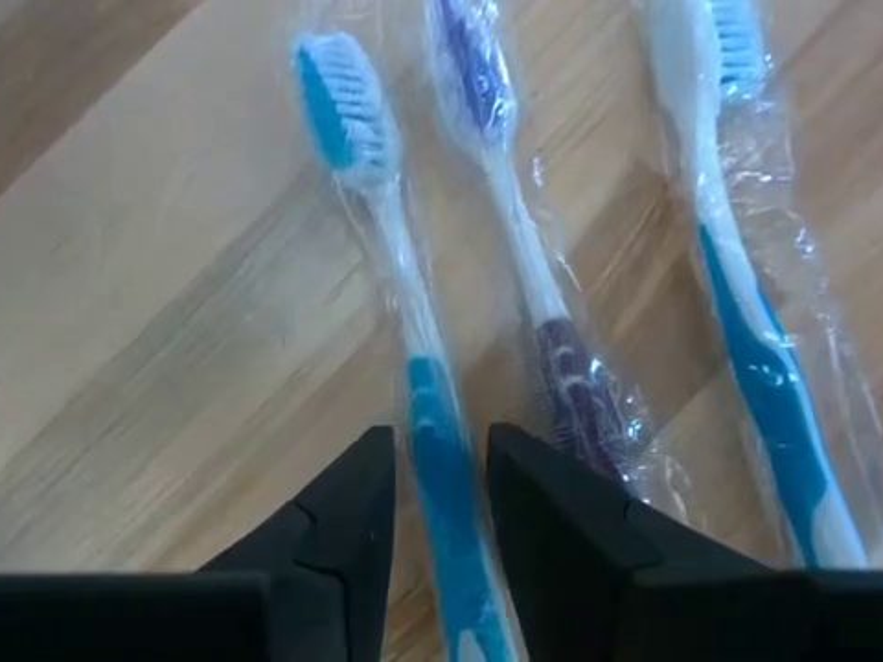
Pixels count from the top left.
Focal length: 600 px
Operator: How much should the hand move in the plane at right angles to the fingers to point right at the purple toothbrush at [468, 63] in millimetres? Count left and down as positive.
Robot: [-5, -66]
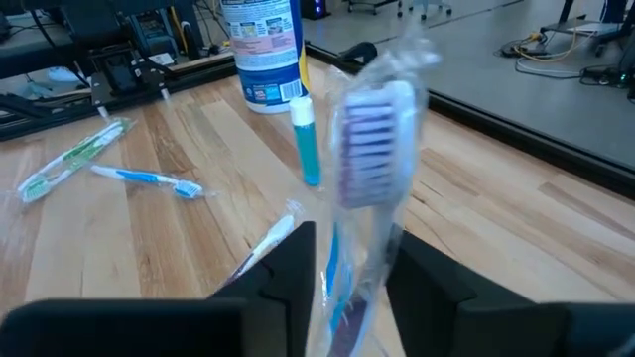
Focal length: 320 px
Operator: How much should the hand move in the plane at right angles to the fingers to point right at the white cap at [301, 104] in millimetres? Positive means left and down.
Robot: [+26, -15]
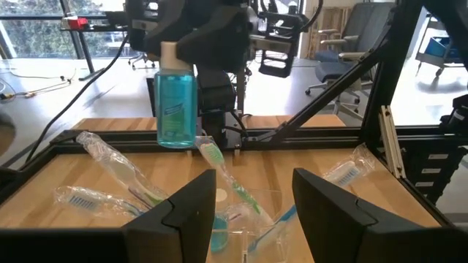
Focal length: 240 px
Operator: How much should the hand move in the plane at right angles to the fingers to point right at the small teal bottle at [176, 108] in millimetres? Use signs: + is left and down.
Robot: [+59, -8]
